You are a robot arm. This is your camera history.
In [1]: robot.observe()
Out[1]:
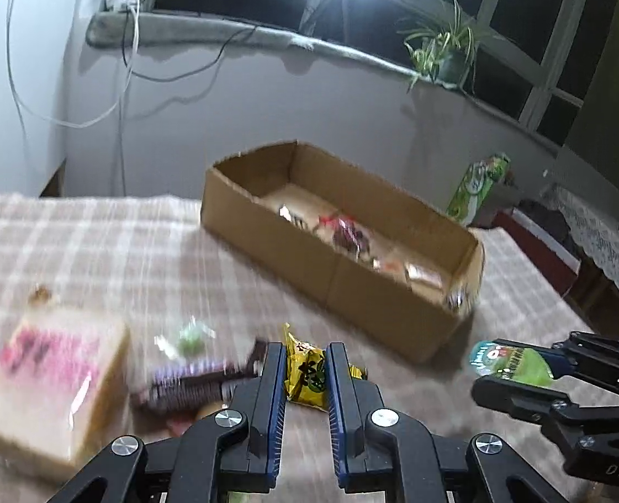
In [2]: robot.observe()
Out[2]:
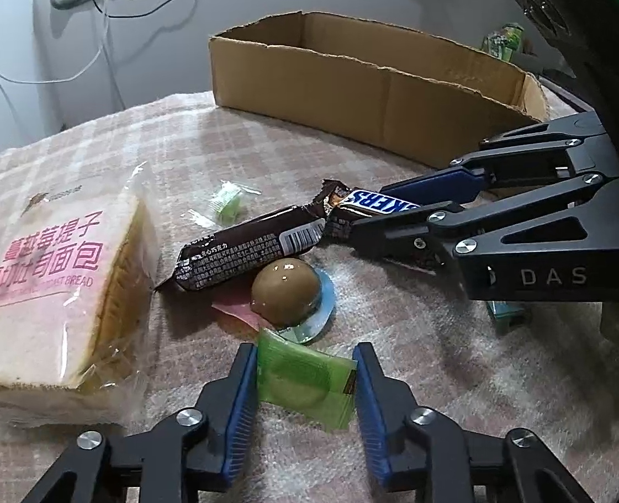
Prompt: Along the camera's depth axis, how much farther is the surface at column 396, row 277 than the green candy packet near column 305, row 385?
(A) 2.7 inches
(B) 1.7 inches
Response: B

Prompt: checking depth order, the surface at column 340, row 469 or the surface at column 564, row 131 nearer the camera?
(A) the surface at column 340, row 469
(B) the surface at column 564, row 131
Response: A

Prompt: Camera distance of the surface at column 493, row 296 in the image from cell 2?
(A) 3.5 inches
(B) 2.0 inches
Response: A

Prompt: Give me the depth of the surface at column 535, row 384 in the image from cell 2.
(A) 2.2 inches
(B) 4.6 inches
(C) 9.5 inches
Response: B

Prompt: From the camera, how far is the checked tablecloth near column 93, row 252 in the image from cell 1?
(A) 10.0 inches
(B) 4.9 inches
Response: A

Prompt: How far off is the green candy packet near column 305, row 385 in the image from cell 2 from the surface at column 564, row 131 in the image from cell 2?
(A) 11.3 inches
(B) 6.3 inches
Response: B

